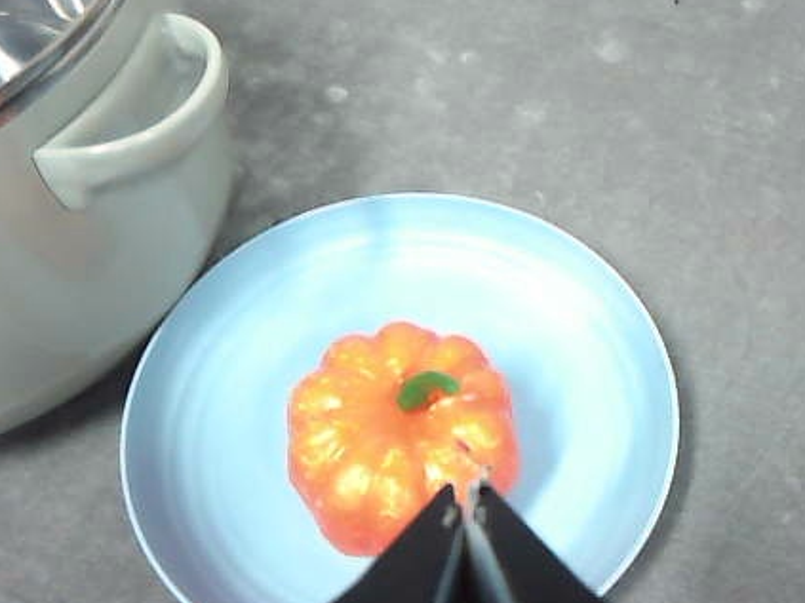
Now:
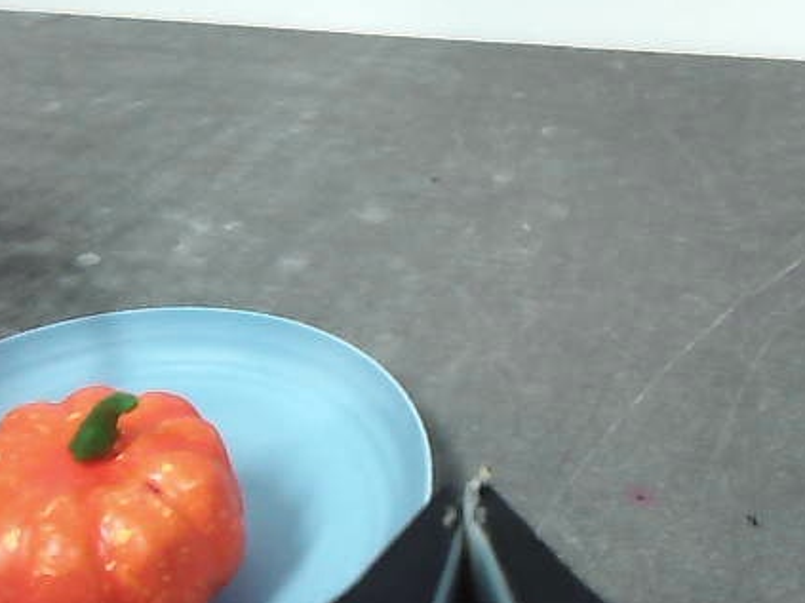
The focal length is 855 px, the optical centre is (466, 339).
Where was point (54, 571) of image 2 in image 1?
[395, 514]
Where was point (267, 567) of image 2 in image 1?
[529, 476]
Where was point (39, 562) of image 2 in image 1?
[383, 504]
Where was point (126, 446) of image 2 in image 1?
[437, 399]
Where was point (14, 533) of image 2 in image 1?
[363, 478]
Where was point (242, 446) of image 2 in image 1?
[497, 340]
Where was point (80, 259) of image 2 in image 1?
[329, 93]
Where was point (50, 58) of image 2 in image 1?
out of view
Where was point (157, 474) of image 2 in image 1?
[463, 430]
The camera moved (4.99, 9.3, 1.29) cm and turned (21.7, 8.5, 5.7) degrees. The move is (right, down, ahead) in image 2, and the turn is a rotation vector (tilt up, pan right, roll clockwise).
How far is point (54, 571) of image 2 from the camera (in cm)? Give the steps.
In image 1: (395, 514)
Lens distortion: small
Without the rotation = (395, 514) rotated by (-21.7, -8.5, -5.7) degrees = (279, 925)
Parallax in y = 925 - 571 = 354 px
Pixels from centre = 925 - 339 = 586 px
Depth = (focal length · move down - pixels from centre · move ahead) / parallax = (855 · 9.3 - 586 · 1.29) / 354 = (7951.5 - 755.94) / 354 = 7195.56 / 354 = 20.3 cm
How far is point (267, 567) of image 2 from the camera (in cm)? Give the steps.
In image 1: (529, 476)
Lens distortion: small
Without the rotation = (529, 476) rotated by (-21.7, -8.5, -5.7) degrees = (434, 847)
Parallax in y = 847 - 567 = 280 px
Pixels from centre = 847 - 339 = 508 px
Depth = (focal length · move down - pixels from centre · move ahead) / parallax = (855 · 9.3 - 508 · 1.29) / 280 = (7951.5 - 655.32) / 280 = 7296.18 / 280 = 26.1 cm
